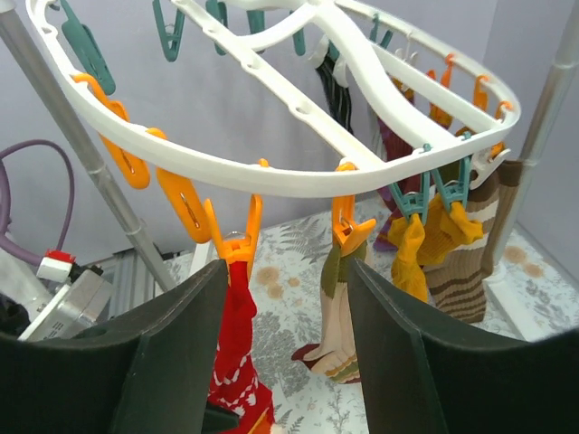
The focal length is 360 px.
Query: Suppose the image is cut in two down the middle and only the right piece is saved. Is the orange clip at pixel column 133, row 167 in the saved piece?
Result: no
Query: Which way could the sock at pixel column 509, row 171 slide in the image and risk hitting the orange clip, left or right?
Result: left
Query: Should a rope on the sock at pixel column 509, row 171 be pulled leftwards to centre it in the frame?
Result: yes
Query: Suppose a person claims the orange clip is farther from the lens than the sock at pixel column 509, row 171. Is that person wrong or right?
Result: wrong
